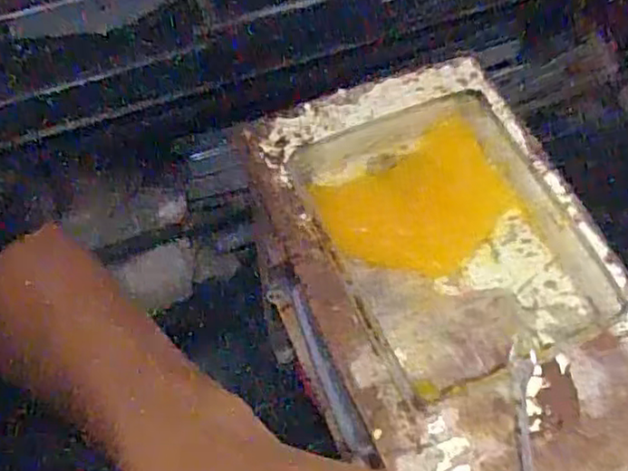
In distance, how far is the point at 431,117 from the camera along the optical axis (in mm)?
881

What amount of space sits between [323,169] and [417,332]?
250 mm

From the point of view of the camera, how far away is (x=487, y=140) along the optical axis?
875 millimetres

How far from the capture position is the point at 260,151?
2.967 feet

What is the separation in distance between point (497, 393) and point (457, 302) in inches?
4.76

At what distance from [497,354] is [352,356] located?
17.6 centimetres

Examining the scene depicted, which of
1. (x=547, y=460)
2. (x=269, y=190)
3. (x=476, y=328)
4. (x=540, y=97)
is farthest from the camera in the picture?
(x=540, y=97)

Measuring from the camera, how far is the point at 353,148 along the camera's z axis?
0.86 meters

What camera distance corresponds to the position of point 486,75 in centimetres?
97.3

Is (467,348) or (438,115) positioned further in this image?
(438,115)

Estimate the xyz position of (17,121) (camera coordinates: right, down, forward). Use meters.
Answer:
(-0.408, -0.157, 0.901)

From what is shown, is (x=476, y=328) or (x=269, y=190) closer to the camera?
(x=476, y=328)

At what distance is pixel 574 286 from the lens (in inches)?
32.23

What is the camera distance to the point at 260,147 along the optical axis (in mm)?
904

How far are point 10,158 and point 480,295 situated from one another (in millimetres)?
664

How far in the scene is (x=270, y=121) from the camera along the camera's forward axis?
0.95 meters

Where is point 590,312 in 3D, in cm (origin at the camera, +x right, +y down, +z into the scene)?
(34.1, 9.6, 80.2)

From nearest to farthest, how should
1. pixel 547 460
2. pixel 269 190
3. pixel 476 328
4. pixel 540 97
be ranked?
pixel 547 460
pixel 476 328
pixel 269 190
pixel 540 97

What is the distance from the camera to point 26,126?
2.977ft

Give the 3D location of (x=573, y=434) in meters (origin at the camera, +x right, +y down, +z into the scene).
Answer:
(0.296, 0.227, 0.742)

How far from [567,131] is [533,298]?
0.38 meters

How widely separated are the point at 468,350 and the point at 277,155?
37.0 centimetres

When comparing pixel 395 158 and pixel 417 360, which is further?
pixel 395 158
